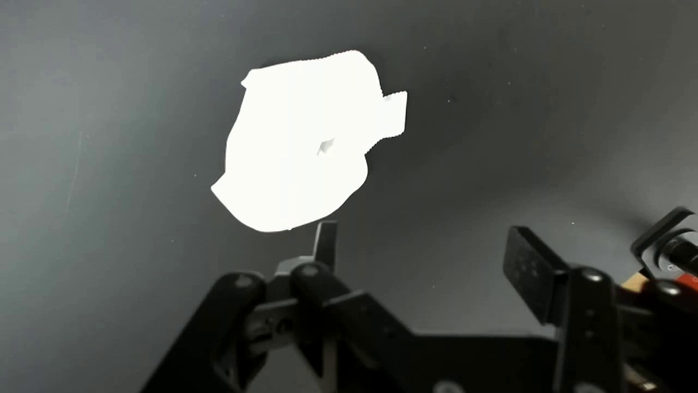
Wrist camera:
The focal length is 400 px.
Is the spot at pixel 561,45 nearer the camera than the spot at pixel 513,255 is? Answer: Nope
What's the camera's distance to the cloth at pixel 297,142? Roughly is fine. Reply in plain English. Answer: I'd say 353 millimetres.
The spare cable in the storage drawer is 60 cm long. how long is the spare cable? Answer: The spare cable is 60 cm long.
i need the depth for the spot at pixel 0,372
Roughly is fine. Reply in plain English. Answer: Around 407 millimetres.
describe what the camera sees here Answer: A flat white shape with an irregular outline lies on a dark grey surface. Black gripper fingers reach in from the bottom of the frame. Some black, red and tan parts are partly visible at the right edge.
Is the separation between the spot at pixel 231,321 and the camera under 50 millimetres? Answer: Nope
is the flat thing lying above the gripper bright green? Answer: No, it's white.
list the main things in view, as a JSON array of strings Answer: ["flat white irregular piece", "dark grey surface", "black gripper fingers", "black, red and tan parts at right edge"]
